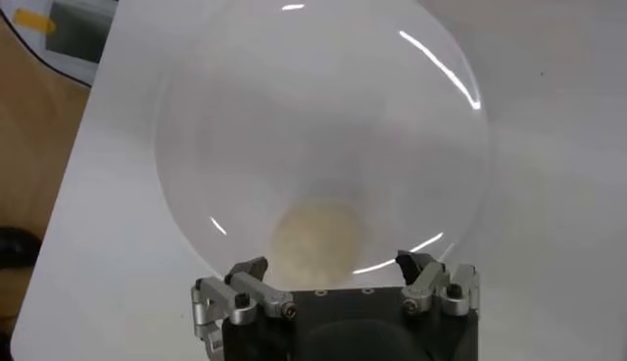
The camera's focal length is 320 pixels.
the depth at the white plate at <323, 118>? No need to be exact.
320 mm

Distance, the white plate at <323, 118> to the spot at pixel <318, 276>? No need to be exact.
153 mm

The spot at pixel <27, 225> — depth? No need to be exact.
960 mm

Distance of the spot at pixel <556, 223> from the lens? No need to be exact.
341 mm

